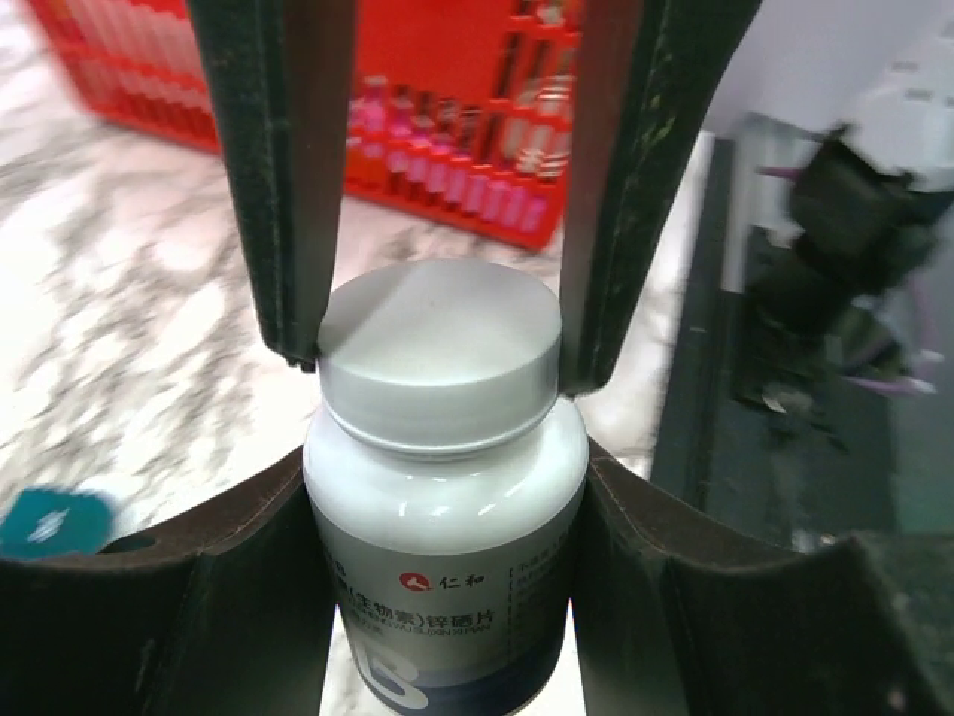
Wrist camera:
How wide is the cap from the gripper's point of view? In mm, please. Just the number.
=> 33
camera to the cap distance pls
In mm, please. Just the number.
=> 86
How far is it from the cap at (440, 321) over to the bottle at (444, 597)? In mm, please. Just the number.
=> 43
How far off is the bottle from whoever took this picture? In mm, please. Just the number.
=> 91
